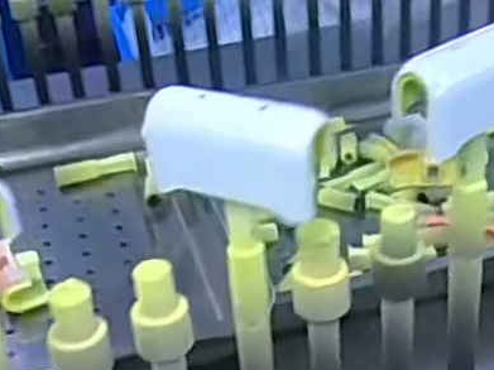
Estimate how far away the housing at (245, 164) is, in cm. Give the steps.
Edge pixels: (142, 140), (315, 169)
Real span ≈ 7.0 cm
Span in pixels = √((315 − 142)² + (169 − 140)²) = 175 px
Focal length ≈ 870 px
Depth = focal length × real span ÷ span in pixels = 870 × 7.0 ÷ 175 = 34.8 cm
